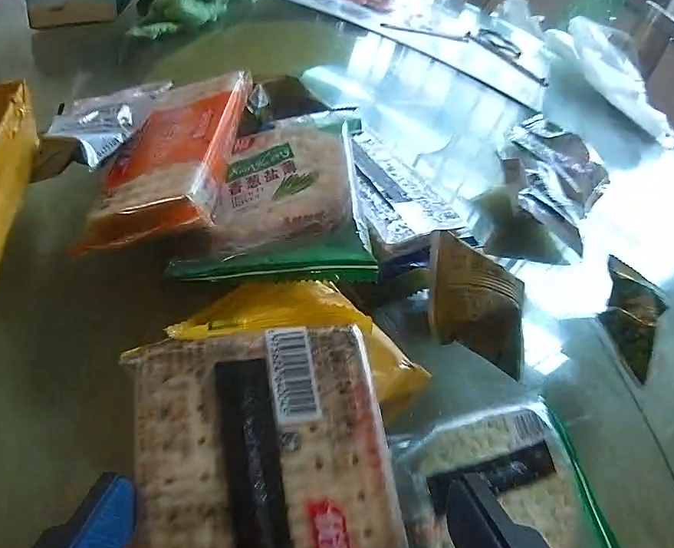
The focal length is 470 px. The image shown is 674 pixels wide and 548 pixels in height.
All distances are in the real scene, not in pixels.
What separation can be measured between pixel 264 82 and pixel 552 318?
0.730 ft

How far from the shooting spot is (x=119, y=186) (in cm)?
18.6

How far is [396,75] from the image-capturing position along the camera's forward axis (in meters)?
0.374

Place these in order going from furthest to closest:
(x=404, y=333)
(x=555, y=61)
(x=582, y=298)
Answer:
(x=555, y=61) → (x=582, y=298) → (x=404, y=333)

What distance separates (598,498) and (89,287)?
287 mm

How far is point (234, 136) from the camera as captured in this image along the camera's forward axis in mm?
212

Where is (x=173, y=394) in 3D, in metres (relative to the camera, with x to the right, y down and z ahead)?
(-0.044, 0.031, 0.119)

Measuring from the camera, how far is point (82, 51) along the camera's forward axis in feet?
1.015

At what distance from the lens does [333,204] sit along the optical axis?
7.01 inches

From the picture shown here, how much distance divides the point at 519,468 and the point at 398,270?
0.322 ft

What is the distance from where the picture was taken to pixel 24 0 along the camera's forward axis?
14.69 inches

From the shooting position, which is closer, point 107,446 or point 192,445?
point 192,445

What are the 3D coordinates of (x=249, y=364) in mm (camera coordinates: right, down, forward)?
(-24, 24, 126)

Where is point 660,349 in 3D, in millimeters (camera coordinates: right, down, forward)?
(242, 44, 290)

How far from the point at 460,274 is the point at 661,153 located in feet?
1.674

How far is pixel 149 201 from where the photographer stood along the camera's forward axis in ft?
0.567

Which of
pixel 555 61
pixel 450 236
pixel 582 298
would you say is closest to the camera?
pixel 450 236

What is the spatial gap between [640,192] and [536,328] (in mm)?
276

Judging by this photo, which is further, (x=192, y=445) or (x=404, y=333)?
(x=404, y=333)

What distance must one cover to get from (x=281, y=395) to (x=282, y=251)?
0.063m

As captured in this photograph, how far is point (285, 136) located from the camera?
0.697 ft

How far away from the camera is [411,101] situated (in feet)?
1.147

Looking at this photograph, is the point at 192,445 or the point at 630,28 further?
the point at 630,28
